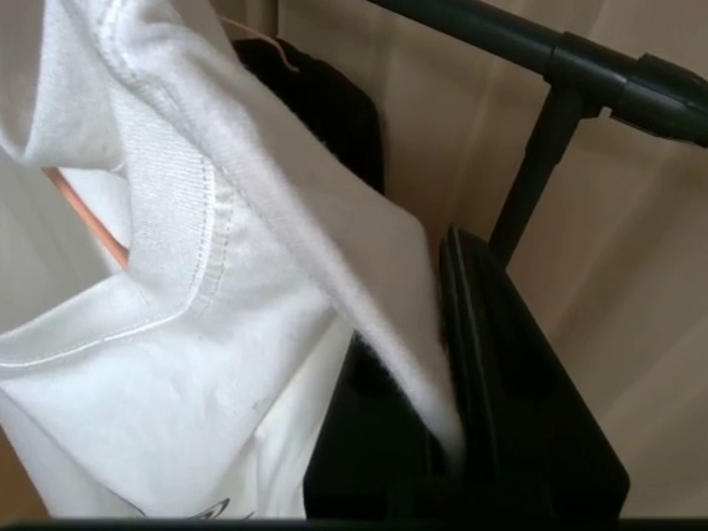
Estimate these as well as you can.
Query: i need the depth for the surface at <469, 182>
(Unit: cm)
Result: 61
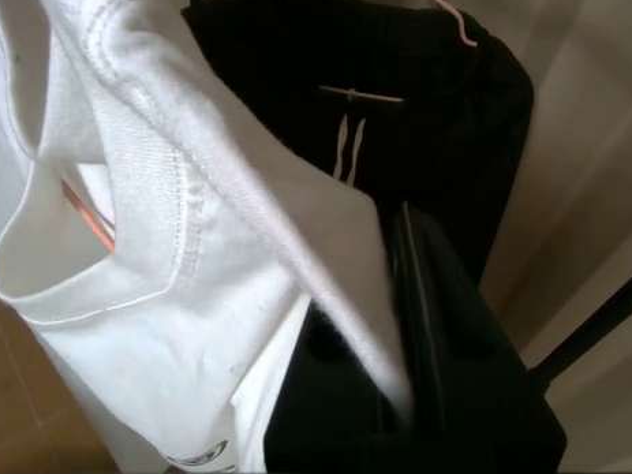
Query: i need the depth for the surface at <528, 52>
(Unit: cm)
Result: 53
